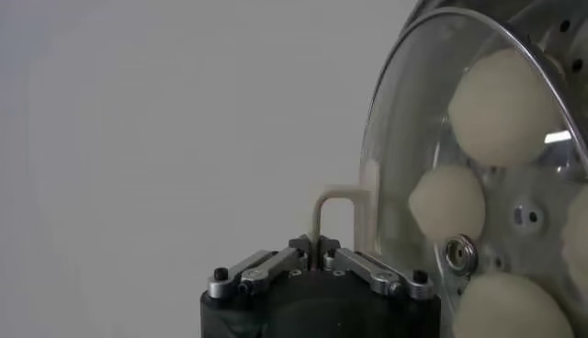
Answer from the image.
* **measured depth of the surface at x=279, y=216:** 56.0 centimetres.
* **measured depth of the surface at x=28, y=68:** 53.7 centimetres.
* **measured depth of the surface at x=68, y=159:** 54.4 centimetres.
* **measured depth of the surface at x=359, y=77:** 57.9 centimetres.
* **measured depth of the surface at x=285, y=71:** 56.7 centimetres.
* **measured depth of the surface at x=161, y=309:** 55.2 centimetres.
